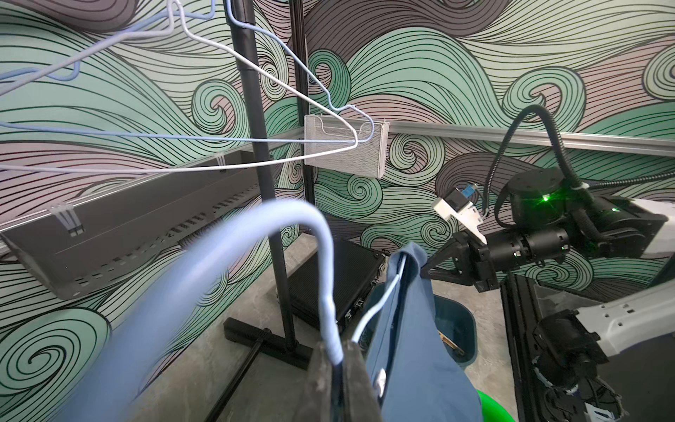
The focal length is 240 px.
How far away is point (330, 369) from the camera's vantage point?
7.6 centimetres

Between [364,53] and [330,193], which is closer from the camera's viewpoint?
[364,53]

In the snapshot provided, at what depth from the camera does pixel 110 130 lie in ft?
1.325

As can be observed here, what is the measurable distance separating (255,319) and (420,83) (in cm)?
76.1

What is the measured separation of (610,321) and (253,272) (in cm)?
83.2

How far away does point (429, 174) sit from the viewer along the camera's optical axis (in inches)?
29.47

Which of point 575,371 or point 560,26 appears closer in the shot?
point 575,371

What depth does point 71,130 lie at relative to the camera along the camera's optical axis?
0.362 m

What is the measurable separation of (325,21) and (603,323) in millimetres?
908

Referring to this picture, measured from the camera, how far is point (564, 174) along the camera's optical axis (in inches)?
11.81

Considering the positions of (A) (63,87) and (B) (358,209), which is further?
(B) (358,209)

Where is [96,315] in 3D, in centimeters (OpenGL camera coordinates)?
(-44.2, -17.5, -44.0)

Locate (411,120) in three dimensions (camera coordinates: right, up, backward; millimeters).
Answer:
(233, 265, -707)

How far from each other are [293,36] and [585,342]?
3.166 feet

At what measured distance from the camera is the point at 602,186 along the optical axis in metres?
0.311

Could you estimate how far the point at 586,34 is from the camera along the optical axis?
485 mm

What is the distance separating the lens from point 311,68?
774 millimetres

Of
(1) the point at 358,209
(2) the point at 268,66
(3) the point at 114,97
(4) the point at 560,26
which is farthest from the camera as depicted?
(1) the point at 358,209

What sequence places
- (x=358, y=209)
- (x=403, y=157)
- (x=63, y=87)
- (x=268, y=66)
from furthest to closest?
(x=358, y=209), (x=403, y=157), (x=268, y=66), (x=63, y=87)

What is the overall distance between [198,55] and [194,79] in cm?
4.7

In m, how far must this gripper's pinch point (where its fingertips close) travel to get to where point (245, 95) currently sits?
0.304

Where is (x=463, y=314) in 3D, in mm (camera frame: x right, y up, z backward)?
(318, -226, -576)

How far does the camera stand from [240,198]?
18.79 inches

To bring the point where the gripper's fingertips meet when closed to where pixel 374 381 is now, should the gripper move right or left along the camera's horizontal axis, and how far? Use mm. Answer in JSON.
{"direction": "right", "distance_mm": 39}

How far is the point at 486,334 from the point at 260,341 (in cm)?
55.5

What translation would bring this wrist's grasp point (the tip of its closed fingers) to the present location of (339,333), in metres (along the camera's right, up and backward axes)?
(0.015, -0.221, -0.486)

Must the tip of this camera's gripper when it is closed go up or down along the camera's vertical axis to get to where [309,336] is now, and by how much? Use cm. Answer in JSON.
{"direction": "down", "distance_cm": 23.8}
